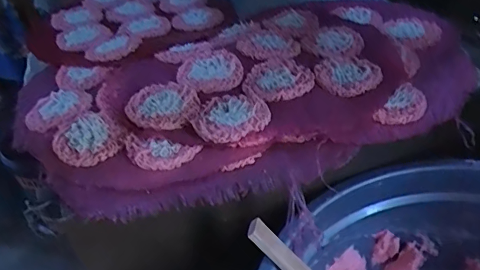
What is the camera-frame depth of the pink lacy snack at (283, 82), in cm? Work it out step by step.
Opposite edges: (244, 83), (314, 75)
True span across the line of sight ≈ 8.1 cm
Span in the image = sqrt((314 - 244)^2 + (83 - 75)^2) = 70 px
Focal length ≈ 460 px
Depth = focal length * true span / span in the image = 460 * 8.1 / 70 = 53.2 cm
